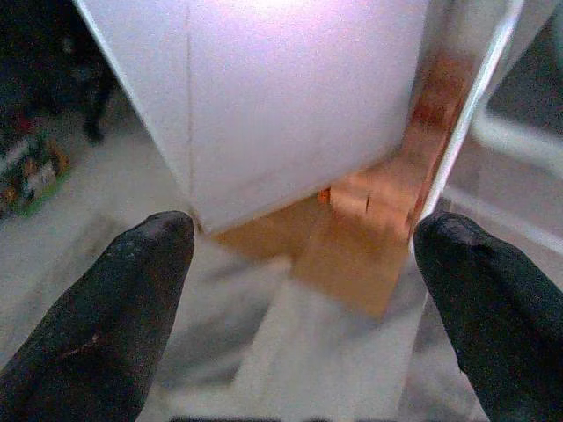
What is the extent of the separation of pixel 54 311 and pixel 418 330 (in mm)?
837

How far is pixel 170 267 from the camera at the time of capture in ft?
0.271

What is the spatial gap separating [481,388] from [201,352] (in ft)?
2.779

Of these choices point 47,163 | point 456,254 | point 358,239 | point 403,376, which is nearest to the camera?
point 456,254

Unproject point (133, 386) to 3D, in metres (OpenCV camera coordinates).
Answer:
(-0.028, 0.033, 0.067)

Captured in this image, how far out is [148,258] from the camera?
71 millimetres

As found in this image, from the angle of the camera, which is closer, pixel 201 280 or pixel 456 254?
pixel 456 254

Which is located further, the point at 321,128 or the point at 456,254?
the point at 321,128

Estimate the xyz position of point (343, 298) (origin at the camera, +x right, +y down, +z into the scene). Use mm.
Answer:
(147, 207, 843)

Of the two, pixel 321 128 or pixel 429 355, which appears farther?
pixel 429 355

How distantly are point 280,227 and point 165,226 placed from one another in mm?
871

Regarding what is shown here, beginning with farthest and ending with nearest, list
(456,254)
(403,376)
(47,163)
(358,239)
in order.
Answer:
(47,163), (358,239), (403,376), (456,254)

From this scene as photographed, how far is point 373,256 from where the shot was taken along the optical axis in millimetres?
879

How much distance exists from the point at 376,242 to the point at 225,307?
0.409 metres

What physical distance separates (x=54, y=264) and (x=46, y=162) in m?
0.339

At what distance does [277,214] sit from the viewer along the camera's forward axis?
3.207 ft

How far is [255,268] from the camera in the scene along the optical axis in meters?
0.911

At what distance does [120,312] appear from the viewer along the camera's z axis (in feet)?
0.201

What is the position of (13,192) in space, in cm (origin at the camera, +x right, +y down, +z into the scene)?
(-79.7, -5.4, 105.9)

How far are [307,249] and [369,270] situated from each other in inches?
6.34

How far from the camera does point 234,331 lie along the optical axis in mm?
844

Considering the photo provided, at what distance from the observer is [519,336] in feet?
0.207

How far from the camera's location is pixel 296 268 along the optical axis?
893 mm
